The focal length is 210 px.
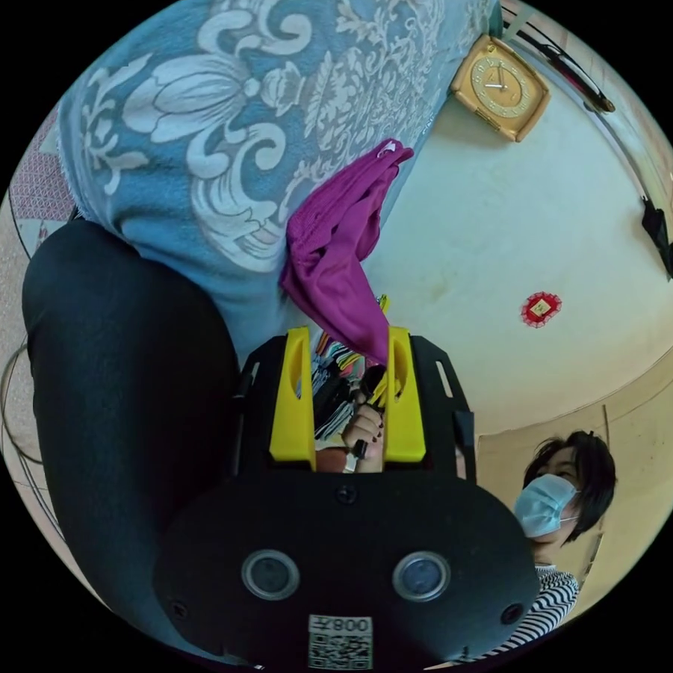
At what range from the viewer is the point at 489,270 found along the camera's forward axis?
1.197m

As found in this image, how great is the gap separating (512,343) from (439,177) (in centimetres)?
160.8

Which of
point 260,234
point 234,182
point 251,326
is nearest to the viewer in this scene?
point 234,182

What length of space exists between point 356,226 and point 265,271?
110 mm

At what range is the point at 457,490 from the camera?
4.5 cm

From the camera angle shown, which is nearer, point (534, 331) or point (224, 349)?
point (224, 349)

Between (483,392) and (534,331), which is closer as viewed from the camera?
(534,331)

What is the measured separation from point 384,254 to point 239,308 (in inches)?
59.29

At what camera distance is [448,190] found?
3.081 feet

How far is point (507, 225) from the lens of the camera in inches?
35.93

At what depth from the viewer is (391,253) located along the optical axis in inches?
56.95

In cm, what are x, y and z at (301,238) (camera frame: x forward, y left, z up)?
(15.8, 2.9, 7.9)

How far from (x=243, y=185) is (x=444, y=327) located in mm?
2006

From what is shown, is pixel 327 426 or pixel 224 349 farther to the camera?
pixel 327 426

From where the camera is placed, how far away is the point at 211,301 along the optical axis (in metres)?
0.135

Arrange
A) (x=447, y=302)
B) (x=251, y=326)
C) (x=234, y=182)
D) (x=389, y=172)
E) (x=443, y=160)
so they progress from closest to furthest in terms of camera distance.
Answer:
(x=234, y=182)
(x=251, y=326)
(x=389, y=172)
(x=443, y=160)
(x=447, y=302)

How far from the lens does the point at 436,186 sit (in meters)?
0.952

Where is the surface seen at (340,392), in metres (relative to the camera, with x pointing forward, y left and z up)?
(1.813, -0.031, -0.491)

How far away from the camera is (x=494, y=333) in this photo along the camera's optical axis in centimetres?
158.1

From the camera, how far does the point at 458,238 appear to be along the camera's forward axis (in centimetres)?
114.5

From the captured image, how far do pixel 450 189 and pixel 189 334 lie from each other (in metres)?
1.400

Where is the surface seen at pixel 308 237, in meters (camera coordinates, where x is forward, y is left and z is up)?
(0.162, 0.024, 0.081)

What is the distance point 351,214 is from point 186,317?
0.593 feet
